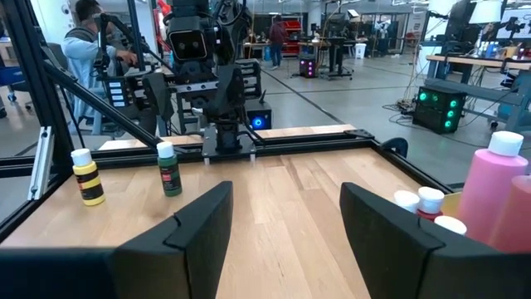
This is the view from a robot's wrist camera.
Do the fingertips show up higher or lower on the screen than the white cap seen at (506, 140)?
lower
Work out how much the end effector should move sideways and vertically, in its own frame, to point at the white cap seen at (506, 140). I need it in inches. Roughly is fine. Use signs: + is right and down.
11, 2
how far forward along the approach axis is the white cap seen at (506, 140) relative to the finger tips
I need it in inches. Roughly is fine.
8
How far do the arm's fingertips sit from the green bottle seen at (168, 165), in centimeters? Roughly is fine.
41
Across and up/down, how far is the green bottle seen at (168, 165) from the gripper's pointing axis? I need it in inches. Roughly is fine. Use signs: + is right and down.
-7, 6
